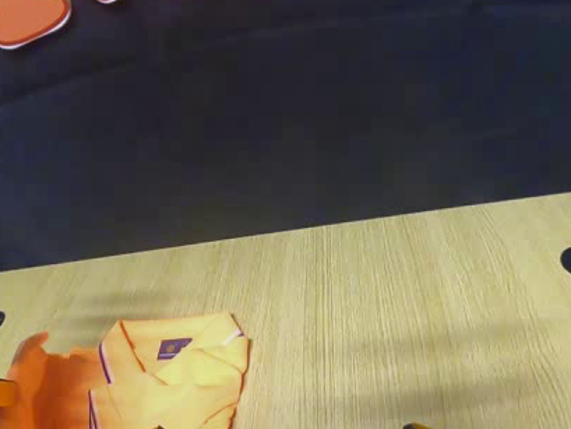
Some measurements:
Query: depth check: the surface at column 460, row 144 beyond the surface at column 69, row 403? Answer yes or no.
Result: yes
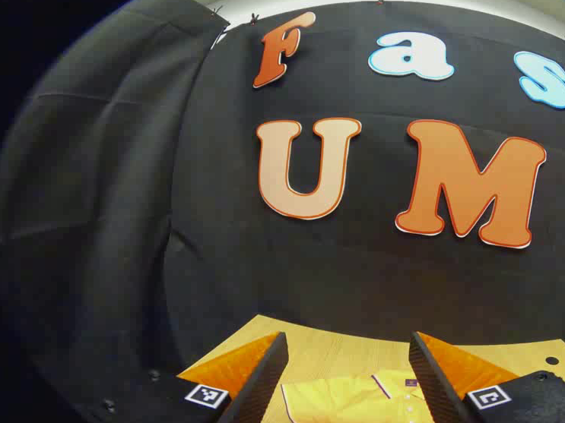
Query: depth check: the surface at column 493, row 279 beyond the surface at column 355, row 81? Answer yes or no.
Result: no
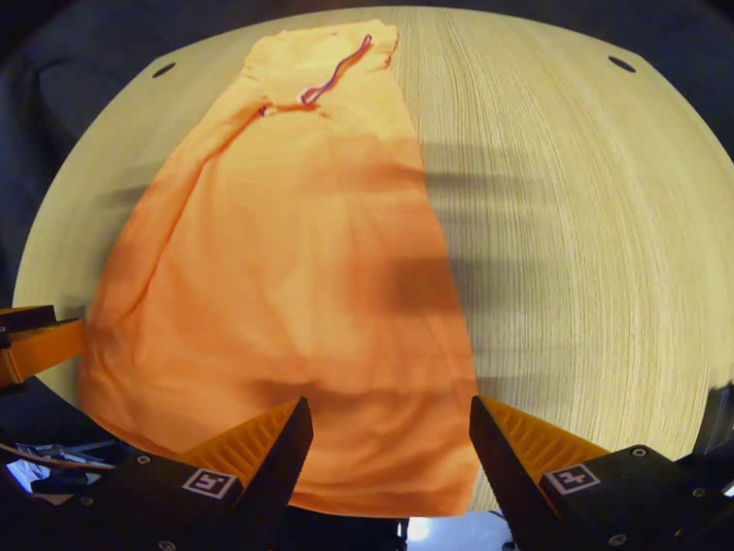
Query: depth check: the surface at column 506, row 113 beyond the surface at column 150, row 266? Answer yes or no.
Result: yes
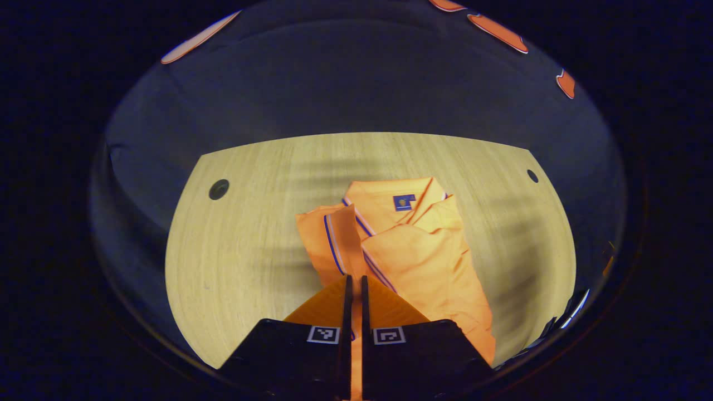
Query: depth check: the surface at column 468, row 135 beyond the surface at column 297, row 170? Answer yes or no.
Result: yes
